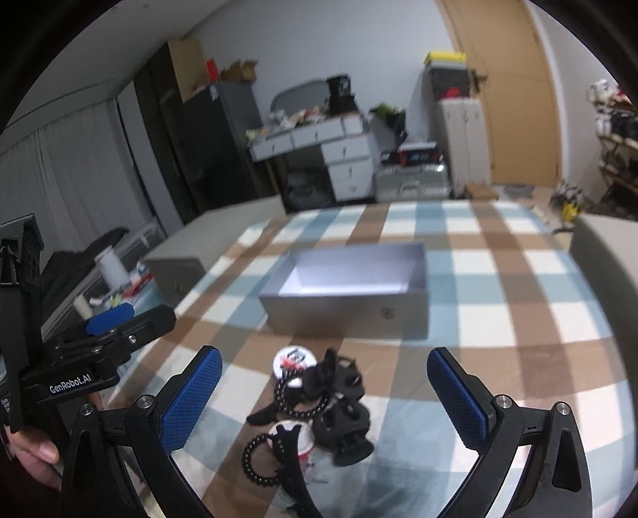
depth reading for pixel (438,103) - 1.2m
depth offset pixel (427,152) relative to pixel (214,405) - 1.0m
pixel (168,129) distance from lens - 1.8m
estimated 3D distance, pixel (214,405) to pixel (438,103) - 1.9m
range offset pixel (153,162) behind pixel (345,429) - 2.0m
